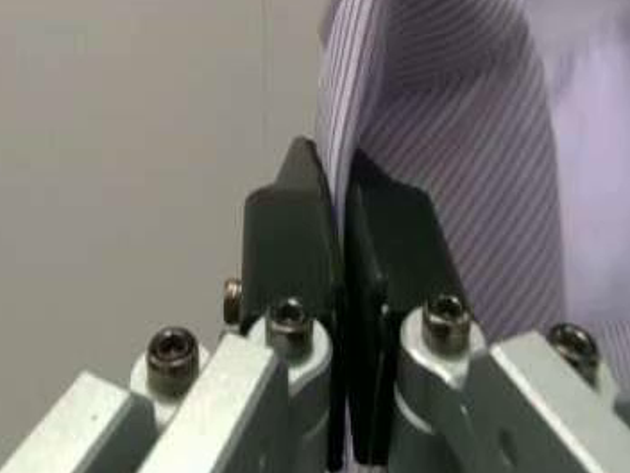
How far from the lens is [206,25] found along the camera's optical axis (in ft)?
2.143

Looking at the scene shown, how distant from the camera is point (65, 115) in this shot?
1.976 ft

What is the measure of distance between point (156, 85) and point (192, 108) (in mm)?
44

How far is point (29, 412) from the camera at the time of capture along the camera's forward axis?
56.7 centimetres

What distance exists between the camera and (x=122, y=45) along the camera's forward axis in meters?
0.625

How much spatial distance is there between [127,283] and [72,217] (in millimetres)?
78

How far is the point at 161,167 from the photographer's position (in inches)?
24.51

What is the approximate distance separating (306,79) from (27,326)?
0.363 m

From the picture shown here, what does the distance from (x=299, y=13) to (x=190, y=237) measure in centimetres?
23.9

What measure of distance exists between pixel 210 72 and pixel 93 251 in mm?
195

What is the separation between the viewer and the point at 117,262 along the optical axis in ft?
1.974

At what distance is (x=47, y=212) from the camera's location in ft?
1.931

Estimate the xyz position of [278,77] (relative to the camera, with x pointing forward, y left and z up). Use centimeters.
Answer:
(66.8, 4.3, 13.8)

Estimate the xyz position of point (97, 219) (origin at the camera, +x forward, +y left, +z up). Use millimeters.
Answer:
(600, 230, 14)

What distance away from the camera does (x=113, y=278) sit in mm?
599

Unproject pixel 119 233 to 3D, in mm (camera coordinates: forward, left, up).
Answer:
(605, 208, 2)

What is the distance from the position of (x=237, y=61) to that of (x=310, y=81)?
8.7 centimetres

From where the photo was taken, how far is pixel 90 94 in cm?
61.1
